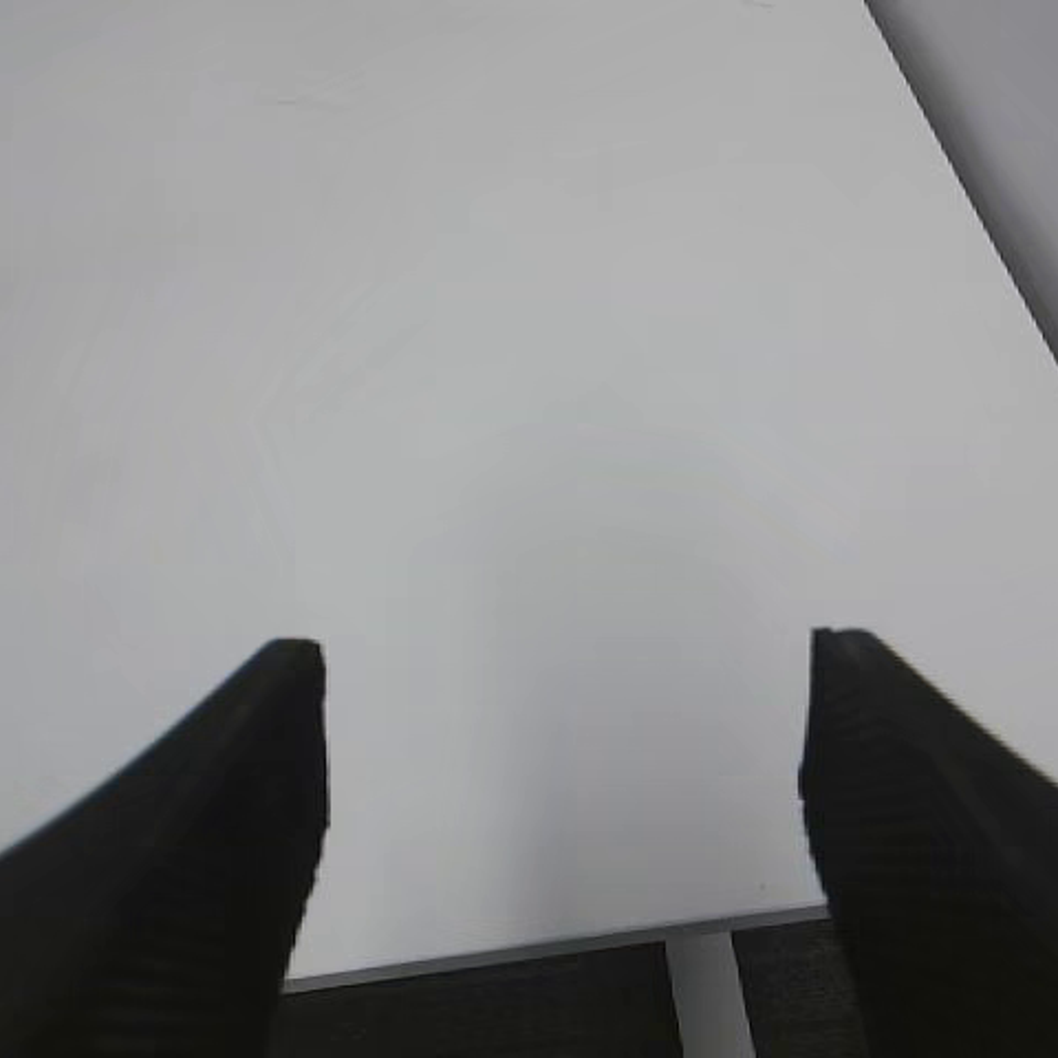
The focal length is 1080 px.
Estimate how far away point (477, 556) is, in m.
0.398
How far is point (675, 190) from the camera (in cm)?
51.3
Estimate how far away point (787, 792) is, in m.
0.344
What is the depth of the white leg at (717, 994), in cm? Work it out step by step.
Real size: about 5.4 cm
Endpoints: (676, 1003), (741, 990)
Apparent size = sqrt((741 - 676)^2 + (1003 - 990)^2) = 66 px
Depth = focal length * real size / apparent size = 1080 * 5.4 / 66 = 88.4 cm
